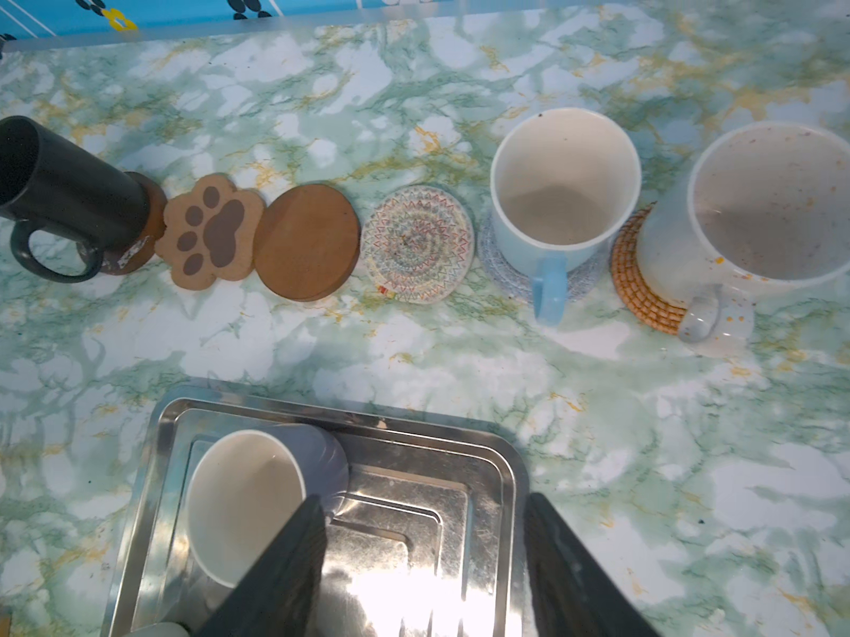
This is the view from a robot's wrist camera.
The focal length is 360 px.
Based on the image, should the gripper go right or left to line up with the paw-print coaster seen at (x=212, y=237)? Left.
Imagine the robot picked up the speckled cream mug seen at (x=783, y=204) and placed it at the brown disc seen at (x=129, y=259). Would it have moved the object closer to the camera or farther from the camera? Farther.
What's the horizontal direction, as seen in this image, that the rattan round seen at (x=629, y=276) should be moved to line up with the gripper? Left.
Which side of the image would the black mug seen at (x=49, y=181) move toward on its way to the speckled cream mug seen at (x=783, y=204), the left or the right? Right.
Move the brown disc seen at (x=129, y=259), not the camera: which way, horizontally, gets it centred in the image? Right.
